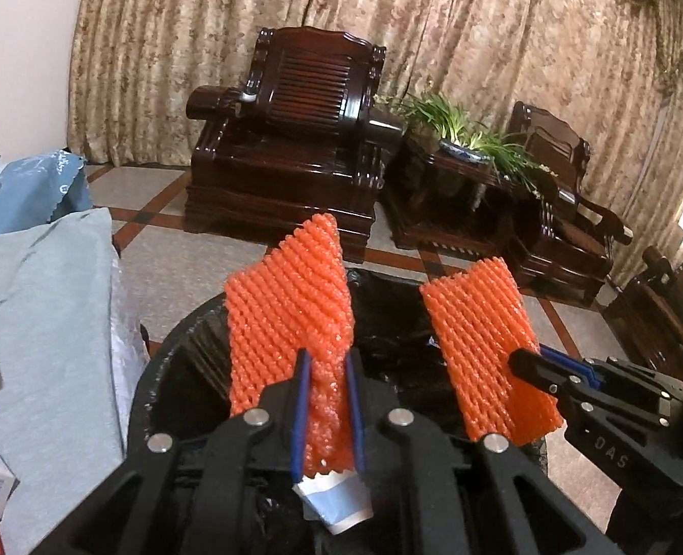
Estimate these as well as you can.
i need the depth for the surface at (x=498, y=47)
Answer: The camera is 136.2 centimeters from the surface at (x=498, y=47).
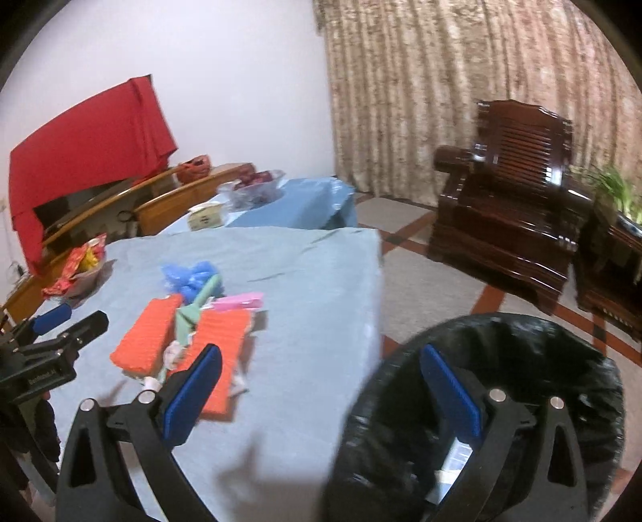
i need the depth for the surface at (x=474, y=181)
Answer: The camera is 116.3 centimeters from the surface at (x=474, y=181).
